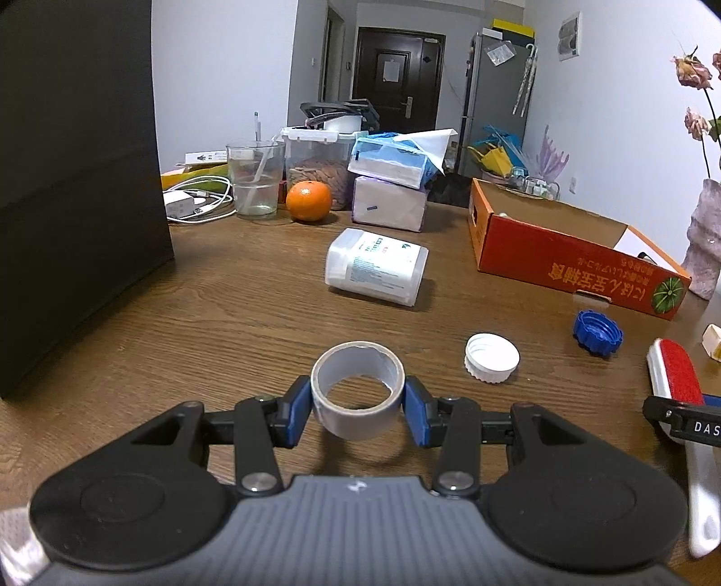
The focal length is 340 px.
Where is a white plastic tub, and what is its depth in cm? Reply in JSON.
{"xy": [376, 266], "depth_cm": 28.2}
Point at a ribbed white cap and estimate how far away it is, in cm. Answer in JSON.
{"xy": [490, 358], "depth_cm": 22.6}
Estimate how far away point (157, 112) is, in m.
2.393
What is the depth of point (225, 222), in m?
0.448
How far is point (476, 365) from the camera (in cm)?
22.2
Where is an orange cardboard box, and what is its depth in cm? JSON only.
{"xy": [563, 257], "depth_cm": 33.5}
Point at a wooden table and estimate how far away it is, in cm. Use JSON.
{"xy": [225, 293], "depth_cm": 29.4}
